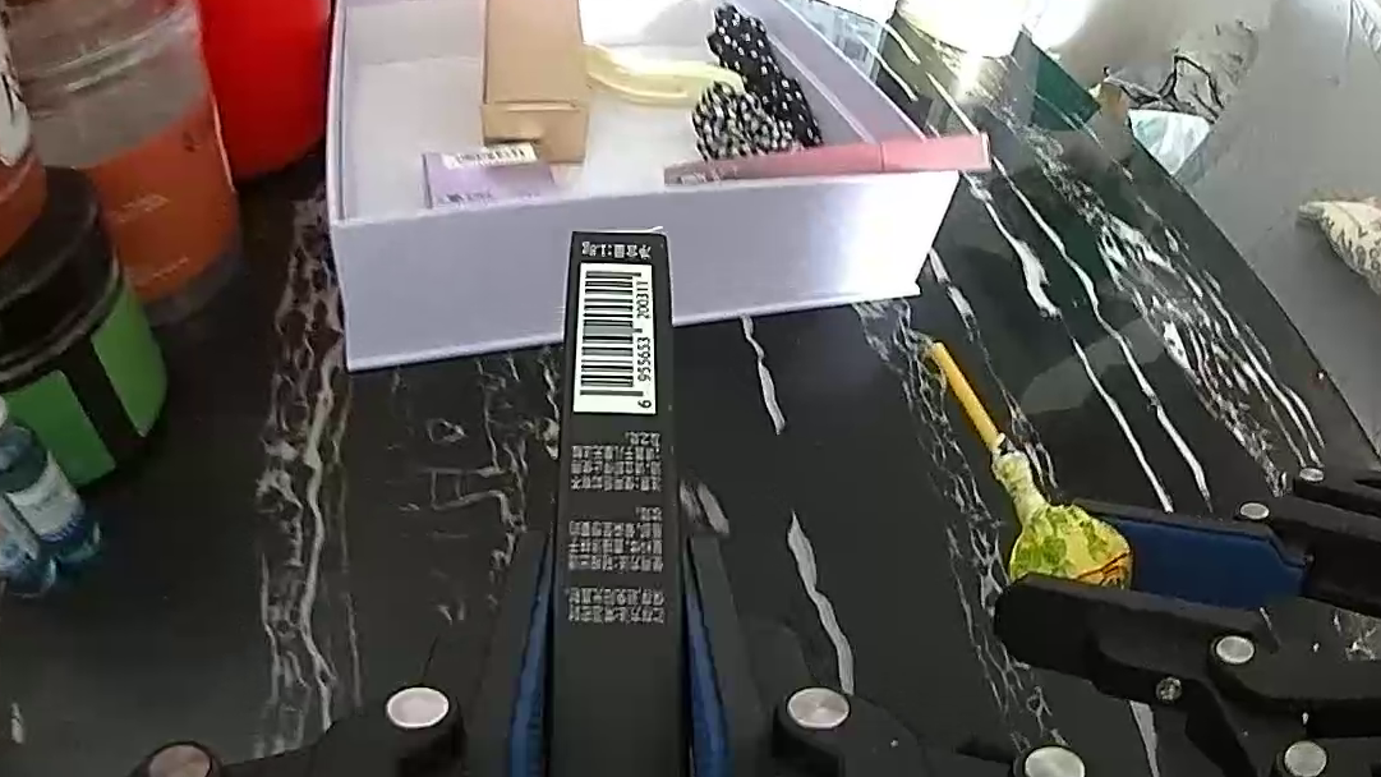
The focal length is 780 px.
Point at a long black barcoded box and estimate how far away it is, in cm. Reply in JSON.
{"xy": [621, 461], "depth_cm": 11.6}
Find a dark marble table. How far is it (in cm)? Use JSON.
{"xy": [381, 511], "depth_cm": 21.7}
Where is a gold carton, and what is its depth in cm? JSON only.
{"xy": [534, 68], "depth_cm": 31.8}
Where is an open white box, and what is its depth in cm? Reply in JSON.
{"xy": [464, 269], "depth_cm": 23.6}
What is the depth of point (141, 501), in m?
0.207
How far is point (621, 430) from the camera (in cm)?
12.0
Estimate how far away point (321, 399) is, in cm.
24.2
